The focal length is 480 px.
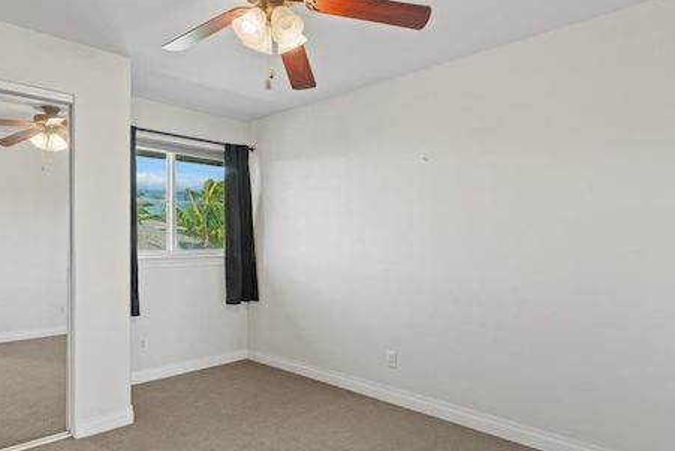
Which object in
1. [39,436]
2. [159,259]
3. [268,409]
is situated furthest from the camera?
[159,259]

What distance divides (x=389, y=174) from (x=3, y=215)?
2617 millimetres

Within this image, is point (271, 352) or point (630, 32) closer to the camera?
point (630, 32)

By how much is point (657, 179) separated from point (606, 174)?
0.73 feet

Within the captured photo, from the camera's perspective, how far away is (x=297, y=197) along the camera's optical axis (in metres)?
4.40

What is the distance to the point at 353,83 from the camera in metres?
3.77

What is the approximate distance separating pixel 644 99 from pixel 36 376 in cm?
377

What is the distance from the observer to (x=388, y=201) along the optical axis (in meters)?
3.74

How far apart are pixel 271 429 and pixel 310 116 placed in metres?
2.61

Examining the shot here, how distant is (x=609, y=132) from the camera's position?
279 cm

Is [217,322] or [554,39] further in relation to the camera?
[217,322]

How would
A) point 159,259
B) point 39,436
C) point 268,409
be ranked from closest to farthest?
point 39,436 < point 268,409 < point 159,259

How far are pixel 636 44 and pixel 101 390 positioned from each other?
365cm

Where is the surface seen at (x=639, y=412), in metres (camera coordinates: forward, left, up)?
(2.67, -1.56, -0.98)

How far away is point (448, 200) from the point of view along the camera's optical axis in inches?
135

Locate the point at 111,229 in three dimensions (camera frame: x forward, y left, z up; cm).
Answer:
(299, 148, -3)

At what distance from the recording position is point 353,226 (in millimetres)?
3957

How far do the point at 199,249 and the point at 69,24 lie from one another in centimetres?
237

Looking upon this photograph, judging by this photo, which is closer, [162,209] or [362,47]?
[362,47]

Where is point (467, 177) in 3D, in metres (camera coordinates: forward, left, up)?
(3.34, -0.85, 0.31)

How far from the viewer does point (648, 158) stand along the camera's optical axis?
2.68 m

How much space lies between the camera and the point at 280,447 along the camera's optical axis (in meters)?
2.81

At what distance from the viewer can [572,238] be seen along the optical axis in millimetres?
2900
